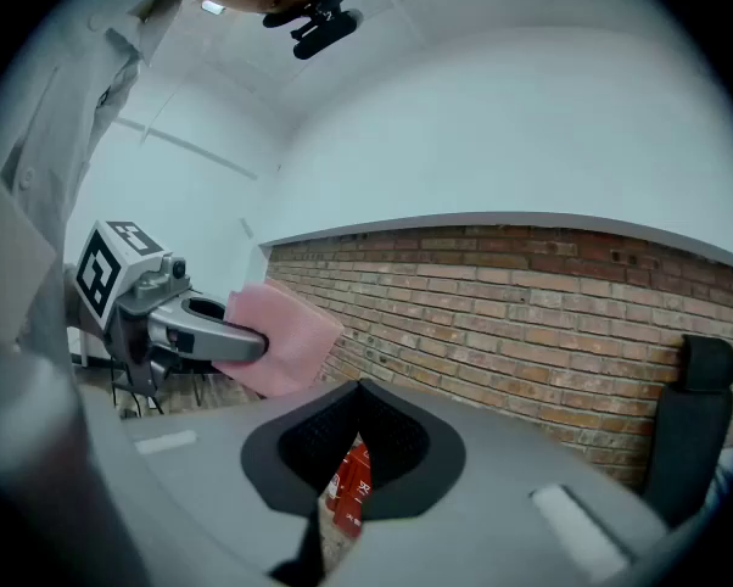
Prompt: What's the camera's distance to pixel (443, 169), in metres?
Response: approximately 0.604 m

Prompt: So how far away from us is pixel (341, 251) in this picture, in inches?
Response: approximately 42.6 in

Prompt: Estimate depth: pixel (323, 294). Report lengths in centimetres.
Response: approximately 111.7 cm

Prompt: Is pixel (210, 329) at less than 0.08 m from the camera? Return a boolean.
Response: false

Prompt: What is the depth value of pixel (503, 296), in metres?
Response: approximately 0.553 m

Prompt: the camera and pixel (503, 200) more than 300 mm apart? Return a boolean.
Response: true

